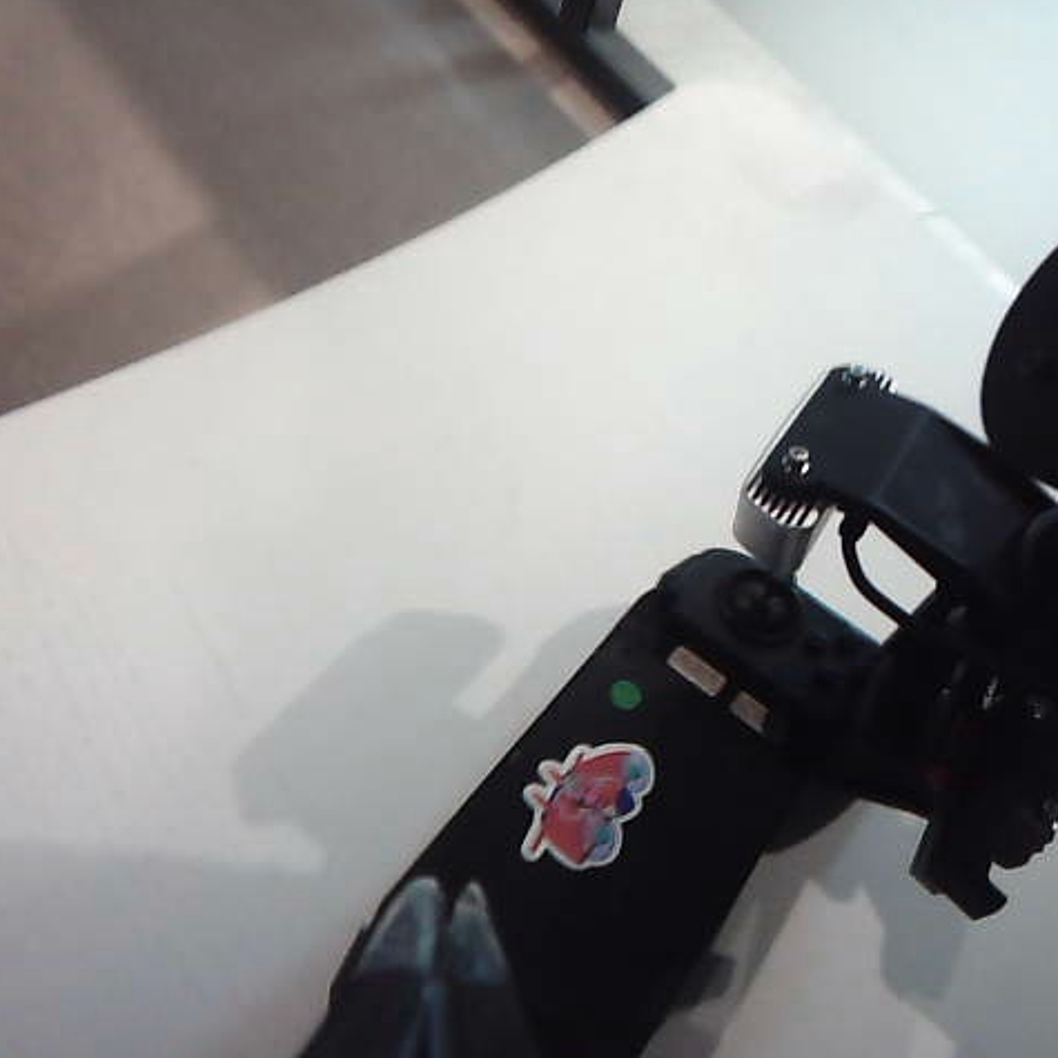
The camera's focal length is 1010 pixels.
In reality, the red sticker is 3.5 cm wide.
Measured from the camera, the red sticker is 31.4 cm away.
